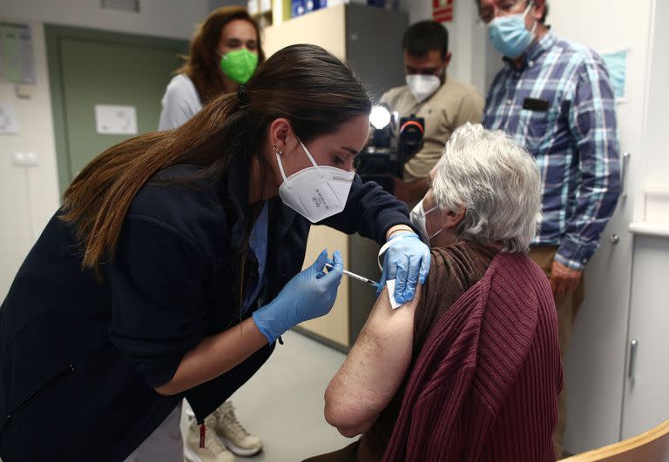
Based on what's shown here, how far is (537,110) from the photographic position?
66.4 inches

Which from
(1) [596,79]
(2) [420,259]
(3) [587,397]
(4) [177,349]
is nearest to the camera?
(4) [177,349]

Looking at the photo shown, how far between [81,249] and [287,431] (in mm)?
1526

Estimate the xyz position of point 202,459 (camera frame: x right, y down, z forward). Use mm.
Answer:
(-514, 892, 1881)

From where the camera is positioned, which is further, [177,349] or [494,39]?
[494,39]

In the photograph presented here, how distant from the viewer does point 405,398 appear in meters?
0.90

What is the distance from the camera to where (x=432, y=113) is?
226cm

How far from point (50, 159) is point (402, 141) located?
300cm

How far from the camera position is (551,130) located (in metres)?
1.66

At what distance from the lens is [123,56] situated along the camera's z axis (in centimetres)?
382

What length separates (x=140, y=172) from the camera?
863mm

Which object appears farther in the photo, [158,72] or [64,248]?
[158,72]

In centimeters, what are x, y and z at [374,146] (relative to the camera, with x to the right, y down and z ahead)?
(15, -33, 189)

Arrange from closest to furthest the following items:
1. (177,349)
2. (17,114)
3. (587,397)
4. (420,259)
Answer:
(177,349)
(420,259)
(587,397)
(17,114)

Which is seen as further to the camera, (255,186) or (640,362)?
(640,362)

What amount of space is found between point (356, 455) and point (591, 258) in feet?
3.91

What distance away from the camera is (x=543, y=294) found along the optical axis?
3.30 feet

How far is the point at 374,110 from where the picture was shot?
118cm

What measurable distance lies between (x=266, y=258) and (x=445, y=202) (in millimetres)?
432

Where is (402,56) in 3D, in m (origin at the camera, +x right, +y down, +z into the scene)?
(0.40, -1.03, 2.87)

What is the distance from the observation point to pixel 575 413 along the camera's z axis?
6.29ft

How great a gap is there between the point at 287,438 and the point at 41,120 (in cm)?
301

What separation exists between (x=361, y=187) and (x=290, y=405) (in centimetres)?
144
